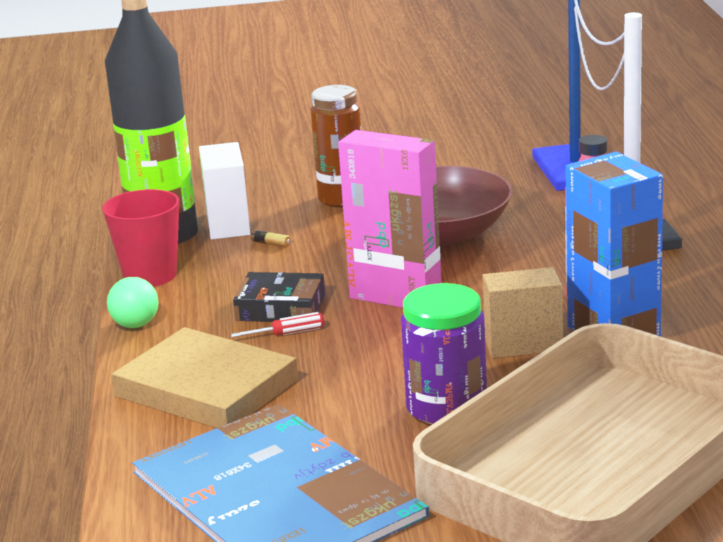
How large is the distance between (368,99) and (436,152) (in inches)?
10.05

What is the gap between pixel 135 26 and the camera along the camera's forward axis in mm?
1936

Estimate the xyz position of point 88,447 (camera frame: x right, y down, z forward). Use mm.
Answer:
(-268, 174, 1606)

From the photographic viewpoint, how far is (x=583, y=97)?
2.428 metres

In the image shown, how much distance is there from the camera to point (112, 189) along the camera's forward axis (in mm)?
2217

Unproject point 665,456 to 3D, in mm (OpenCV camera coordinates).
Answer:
(282, 172, 1518)

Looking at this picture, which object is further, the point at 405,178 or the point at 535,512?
the point at 405,178

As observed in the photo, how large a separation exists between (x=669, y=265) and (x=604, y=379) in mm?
287

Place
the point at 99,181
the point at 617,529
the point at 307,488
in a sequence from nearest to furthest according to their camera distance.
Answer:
the point at 617,529
the point at 307,488
the point at 99,181

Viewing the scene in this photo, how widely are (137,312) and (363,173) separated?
292 millimetres

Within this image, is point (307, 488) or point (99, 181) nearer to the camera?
point (307, 488)

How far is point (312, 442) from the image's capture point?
5.132 feet

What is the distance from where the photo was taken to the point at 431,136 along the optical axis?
2.322 m

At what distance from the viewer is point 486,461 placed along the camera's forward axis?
1.530 meters

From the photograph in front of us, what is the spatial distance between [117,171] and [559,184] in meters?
0.620

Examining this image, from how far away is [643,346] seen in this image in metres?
1.642

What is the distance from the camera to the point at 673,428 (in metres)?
1.561

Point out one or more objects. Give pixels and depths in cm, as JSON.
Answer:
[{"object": "bottle", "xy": [150, 112], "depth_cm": 195.8}, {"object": "box", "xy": [613, 243], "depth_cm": 165.2}]
